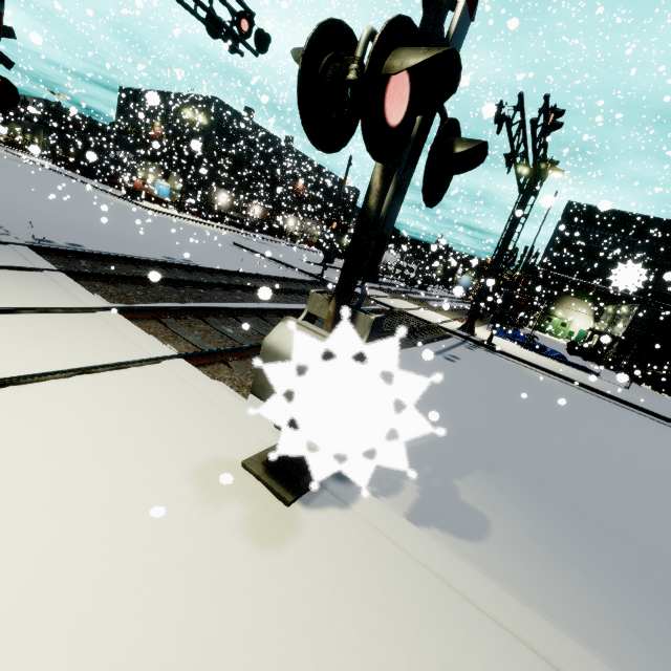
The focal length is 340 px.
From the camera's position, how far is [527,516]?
15.5 feet

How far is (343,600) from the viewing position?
2535 millimetres

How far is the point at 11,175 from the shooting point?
2383cm

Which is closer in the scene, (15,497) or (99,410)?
(15,497)

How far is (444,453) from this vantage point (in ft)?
18.6

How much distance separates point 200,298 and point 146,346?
15.3 feet

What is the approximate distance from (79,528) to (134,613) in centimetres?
79

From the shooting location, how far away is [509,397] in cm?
1012

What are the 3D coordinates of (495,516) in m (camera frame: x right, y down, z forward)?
(2.14, 2.42, 4.50)

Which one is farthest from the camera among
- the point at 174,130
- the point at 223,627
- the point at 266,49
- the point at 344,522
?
the point at 174,130

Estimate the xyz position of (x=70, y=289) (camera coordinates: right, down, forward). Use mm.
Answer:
(-5175, -892, 6559)

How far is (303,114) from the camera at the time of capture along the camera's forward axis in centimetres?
221

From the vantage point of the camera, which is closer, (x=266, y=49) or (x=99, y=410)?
(x=99, y=410)

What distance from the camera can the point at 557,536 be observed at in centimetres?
452

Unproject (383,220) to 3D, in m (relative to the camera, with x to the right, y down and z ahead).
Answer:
(0.44, -1.07, 3.13)

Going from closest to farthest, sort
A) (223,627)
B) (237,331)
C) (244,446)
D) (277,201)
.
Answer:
(223,627)
(244,446)
(237,331)
(277,201)

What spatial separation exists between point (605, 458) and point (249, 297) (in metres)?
10.9

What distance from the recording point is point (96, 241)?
12.6 m

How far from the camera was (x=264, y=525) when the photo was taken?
293 cm

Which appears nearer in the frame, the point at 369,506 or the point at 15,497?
the point at 15,497

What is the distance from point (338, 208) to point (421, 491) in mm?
19539

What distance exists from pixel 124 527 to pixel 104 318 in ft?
14.7

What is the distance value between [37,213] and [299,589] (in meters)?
18.3
